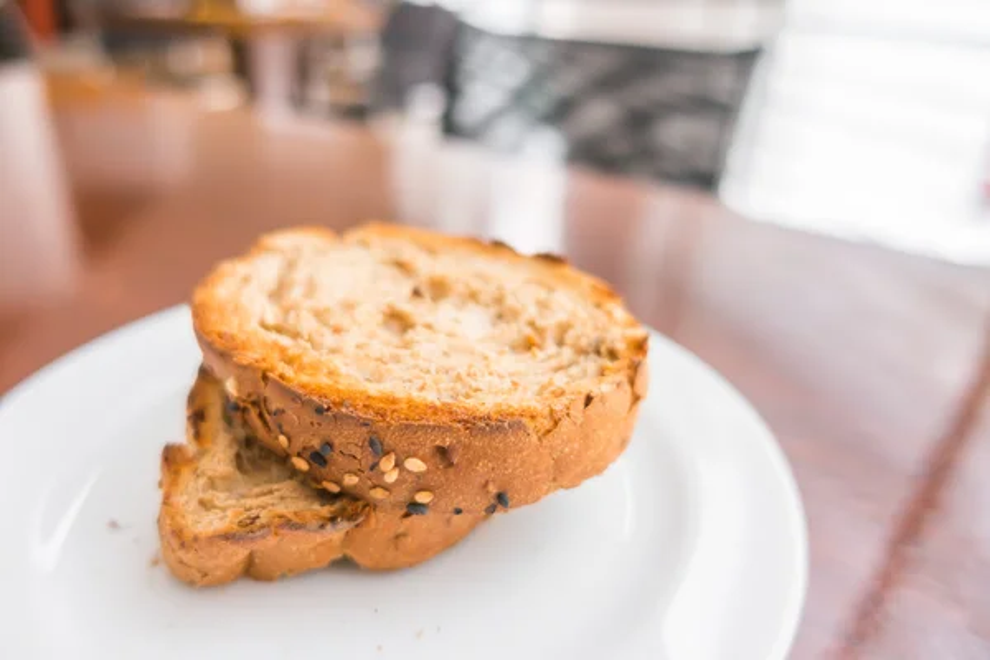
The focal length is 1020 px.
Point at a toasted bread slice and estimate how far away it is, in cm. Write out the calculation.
Pixel: (424, 363)
Edges: (193, 320), (636, 406)
Span in the image = √((636 - 193)² + (406 - 320)²) = 451 px
True span ≈ 10.5 cm
Depth = focal length × true span / span in the image = 1020 × 10.5 / 451 = 23.7 cm
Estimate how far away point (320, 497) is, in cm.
22.6
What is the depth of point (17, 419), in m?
0.246
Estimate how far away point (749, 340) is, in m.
0.323
